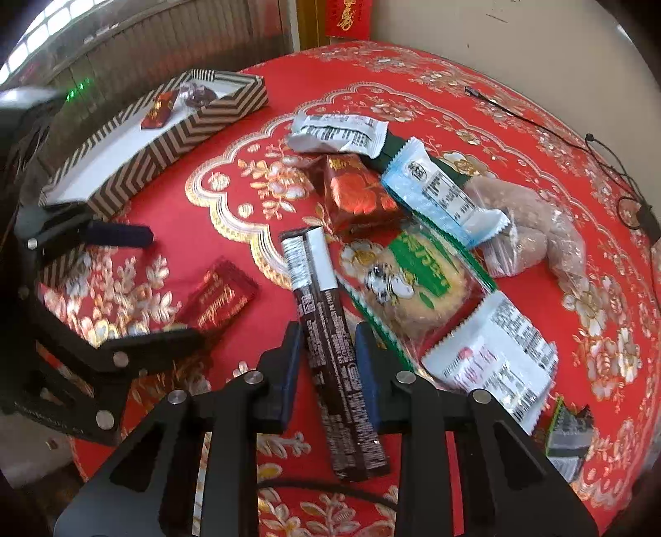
<question>Give me the range from the camera to the spot at column 224, row 297.</question>
<answer>13.5 centimetres</answer>
<question>How far away from the viewer does the dark brown bar at column 330, row 351 sit?</question>
<answer>11.7 centimetres</answer>
<question>So how far away from us is the spot at column 359, row 65 in this picture?</question>
<answer>31.8 centimetres</answer>
<question>How far apart are the spot at column 359, row 65 and the dark brown bar at column 330, row 351 in real space, point to point?</question>
<answer>43.2 centimetres</answer>
